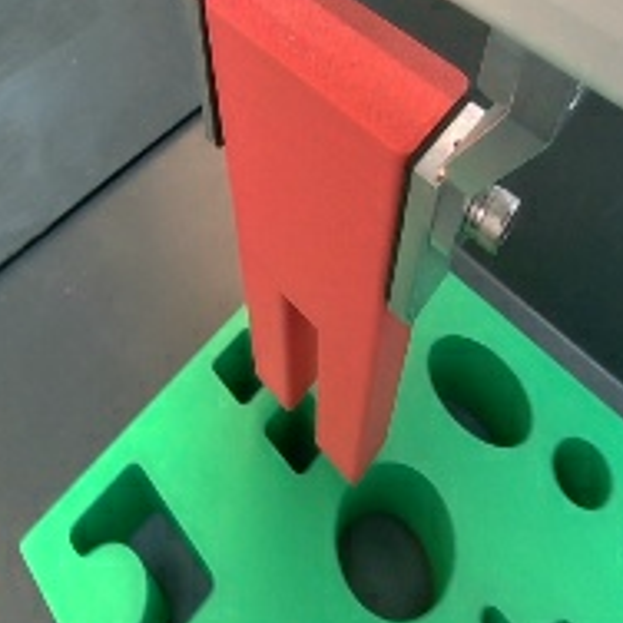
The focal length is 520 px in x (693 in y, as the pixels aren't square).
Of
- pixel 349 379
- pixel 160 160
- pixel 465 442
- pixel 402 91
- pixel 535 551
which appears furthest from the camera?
pixel 160 160

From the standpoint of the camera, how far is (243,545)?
222mm

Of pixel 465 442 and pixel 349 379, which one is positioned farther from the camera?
pixel 465 442

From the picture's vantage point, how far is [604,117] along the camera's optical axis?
275 millimetres

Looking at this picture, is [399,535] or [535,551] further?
[399,535]

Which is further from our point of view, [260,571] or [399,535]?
[399,535]

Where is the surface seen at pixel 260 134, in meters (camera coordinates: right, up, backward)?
(-0.013, 0.034, -0.131)

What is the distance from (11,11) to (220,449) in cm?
30.0

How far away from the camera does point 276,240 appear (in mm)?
153

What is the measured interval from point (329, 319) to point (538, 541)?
0.445 feet

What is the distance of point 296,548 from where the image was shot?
0.22m

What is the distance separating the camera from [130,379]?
313mm

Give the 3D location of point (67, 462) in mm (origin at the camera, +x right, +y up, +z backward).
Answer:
(-139, -65, -289)

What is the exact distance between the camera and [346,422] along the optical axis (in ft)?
0.61

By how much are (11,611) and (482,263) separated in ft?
1.03

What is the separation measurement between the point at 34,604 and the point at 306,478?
15.0 centimetres

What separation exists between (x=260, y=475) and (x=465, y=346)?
118 millimetres

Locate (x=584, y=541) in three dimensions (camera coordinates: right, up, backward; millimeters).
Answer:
(116, -74, -225)

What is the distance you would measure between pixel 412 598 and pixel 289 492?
7.9 centimetres

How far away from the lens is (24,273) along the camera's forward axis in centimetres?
34.9

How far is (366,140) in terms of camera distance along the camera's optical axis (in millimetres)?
104

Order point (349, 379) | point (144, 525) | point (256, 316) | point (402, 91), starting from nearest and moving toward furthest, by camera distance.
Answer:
1. point (402, 91)
2. point (349, 379)
3. point (256, 316)
4. point (144, 525)

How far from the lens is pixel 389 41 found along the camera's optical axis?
11.0 cm
